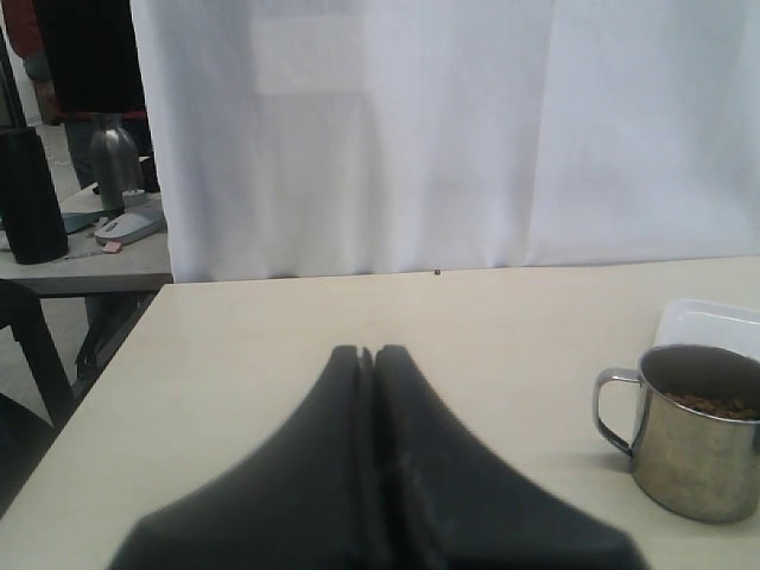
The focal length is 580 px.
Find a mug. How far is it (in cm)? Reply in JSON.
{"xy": [695, 460], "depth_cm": 33.4}
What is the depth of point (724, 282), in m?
0.636
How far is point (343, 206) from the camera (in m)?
0.648
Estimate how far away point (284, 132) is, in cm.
61.0
